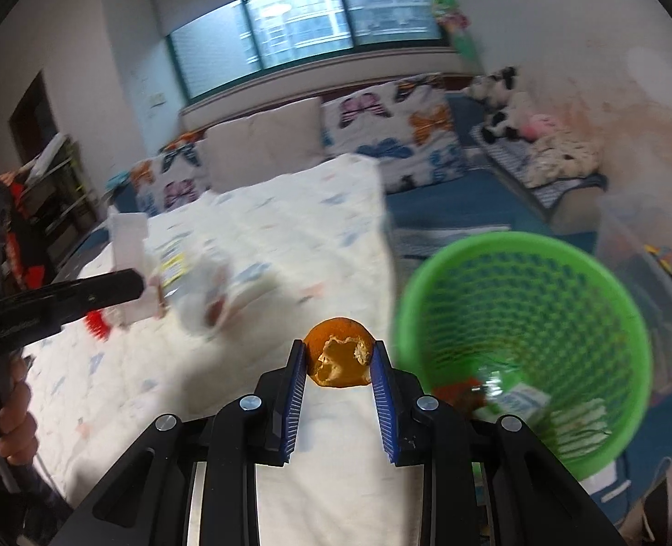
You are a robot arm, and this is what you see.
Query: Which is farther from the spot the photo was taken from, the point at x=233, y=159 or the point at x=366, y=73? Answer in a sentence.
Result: Measured from the camera, the farther of the point at x=233, y=159 and the point at x=366, y=73 is the point at x=366, y=73.
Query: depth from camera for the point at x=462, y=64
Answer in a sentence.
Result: Relative to the camera, the point at x=462, y=64 sits at a depth of 140.5 centimetres.
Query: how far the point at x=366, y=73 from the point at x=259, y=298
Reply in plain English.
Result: Straight-line distance, the point at x=366, y=73 to the point at x=259, y=298: 184.6 centimetres.
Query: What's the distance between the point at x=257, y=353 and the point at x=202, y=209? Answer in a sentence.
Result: A straight line from the point at x=257, y=353 to the point at x=202, y=209 would be 46.2 centimetres long.
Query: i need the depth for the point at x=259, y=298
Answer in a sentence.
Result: The distance between the lens and the point at x=259, y=298 is 30.6 centimetres.
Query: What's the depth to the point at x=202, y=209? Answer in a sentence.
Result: From the lens, the point at x=202, y=209 is about 58.3 centimetres away.
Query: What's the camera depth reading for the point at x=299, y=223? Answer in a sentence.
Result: Along the camera's viewing axis, the point at x=299, y=223 is 41.6 centimetres out.
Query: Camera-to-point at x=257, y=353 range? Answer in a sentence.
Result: The z-distance from the camera to the point at x=257, y=353 is 24.8 centimetres.
